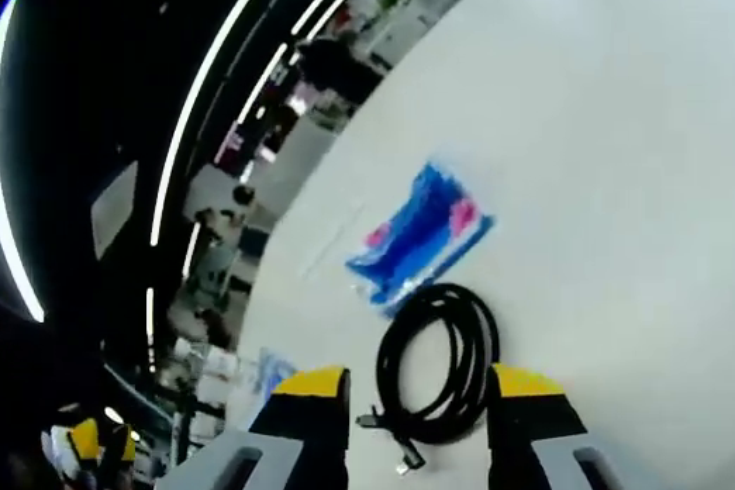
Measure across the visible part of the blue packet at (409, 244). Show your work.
Physical size ≈ 12.4 cm
Edges: (368, 286), (465, 189)
Size in pixels = √((465 - 368)² + (286 - 189)²) = 137 px
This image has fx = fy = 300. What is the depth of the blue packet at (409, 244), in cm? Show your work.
Depth = focal length × physical size / size in pixels = 300 × 12.4 / 137 = 27.2 cm
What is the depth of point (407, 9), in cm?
235.6
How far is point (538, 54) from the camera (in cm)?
25.7
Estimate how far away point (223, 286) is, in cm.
414.7
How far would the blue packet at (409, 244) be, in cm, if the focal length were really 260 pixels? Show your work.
Depth = focal length × physical size / size in pixels = 260 × 12.4 / 137 = 23.5 cm
